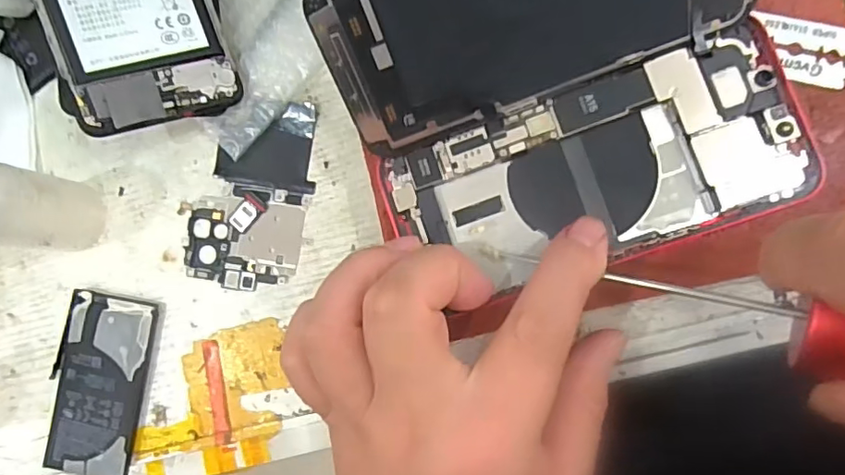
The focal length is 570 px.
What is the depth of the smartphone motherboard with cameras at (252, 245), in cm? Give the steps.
Endpoints: (186, 238), (303, 238)
True size ≈ 5.5 cm
Apparent size = 303 - 186 = 117 px
Depth = focal length · true size / apparent size = 570 · 5.5 / 117 = 26.8 cm
